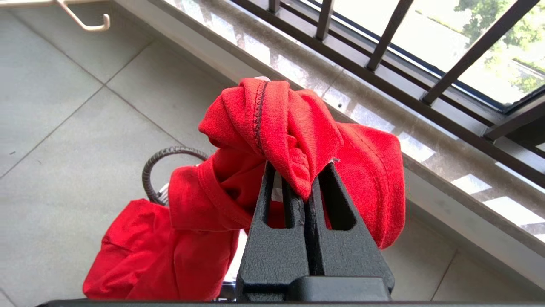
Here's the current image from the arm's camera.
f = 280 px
Give the depth of the point at (455, 209) relative to the camera. Give it in centimetres.
Estimated at 60.7cm.

Give the depth of the point at (371, 77) relative to the camera. Give it in centimetres.
Estimated at 57.8cm.

Give the depth of the point at (44, 41) relative to the camera. Give it in centimetres.
Estimated at 100.3cm.

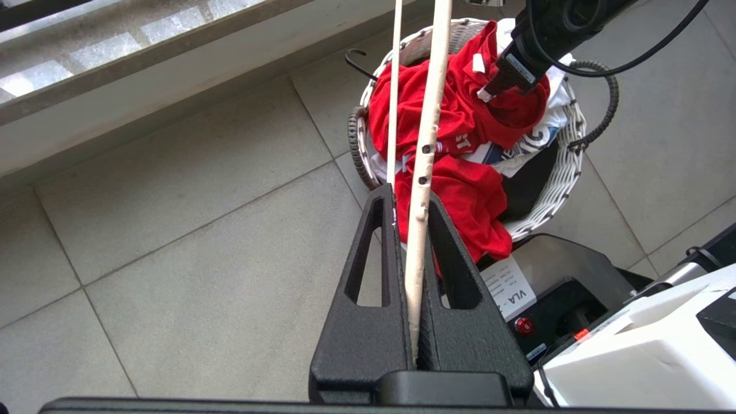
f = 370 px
Give the depth of the point at (229, 115) relative to the camera. Give it in centimetres.
Estimated at 87.0cm.

Give the depth of the point at (64, 311) relative to the camera. Give it in centimetres.
Estimated at 77.3cm.

Give the depth of the point at (539, 175) relative to the camera. Give it in centimetres.
Estimated at 62.5cm.

